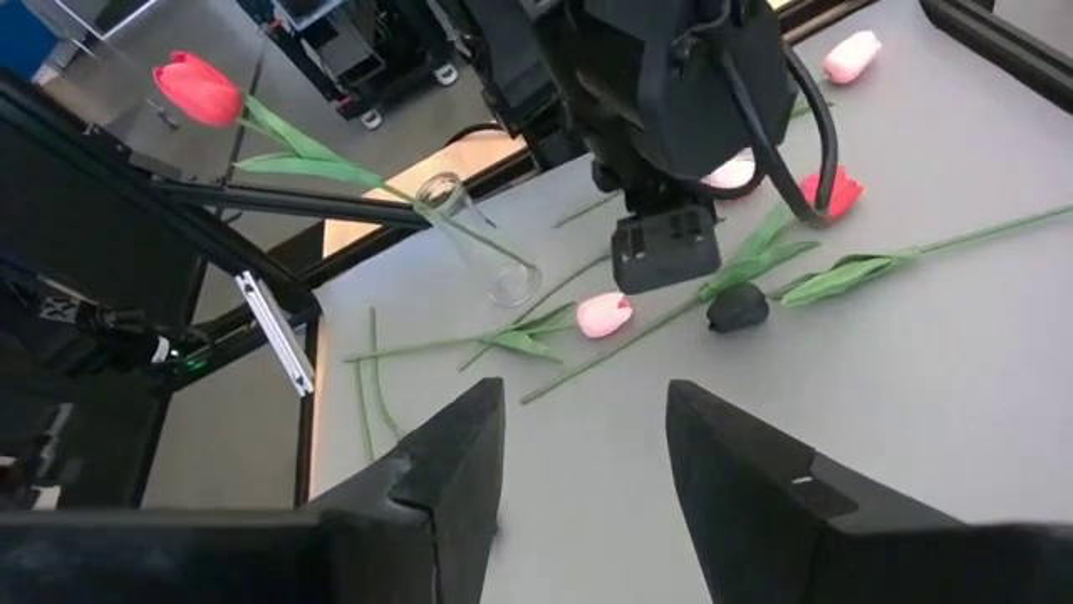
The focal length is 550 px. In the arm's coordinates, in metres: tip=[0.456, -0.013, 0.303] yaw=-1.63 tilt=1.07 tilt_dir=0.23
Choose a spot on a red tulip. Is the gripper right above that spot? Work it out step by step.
Red tulip: at (198, 84)
Going straight down, the gripper lands at: (794, 602)
Gap right in the picture ≈ -0.230 m
Gap up in the picture ≈ 0.251 m
Picture right, in the arm's axes = (cos(yaw), sin(yaw)) = (cos(-1.63), sin(-1.63)) = (-0.059, -0.998)
Picture up, in the arm's axes = (-sin(yaw), cos(yaw)) = (0.998, -0.059)
Move = gap right * picture right + gap up * picture up = -0.230 * (-0.059, -0.998) + 0.251 * (0.998, -0.059) = (0.264, 0.215) m
Goal = tip + move = (0.456, -0.013) + (0.264, 0.215) = (0.720, 0.202) m
Distance to move = sqrt(0.264^2 + 0.215^2) = 0.340 m
Lined up (within 0.02 m)? 0.340 >= 0.02, so no
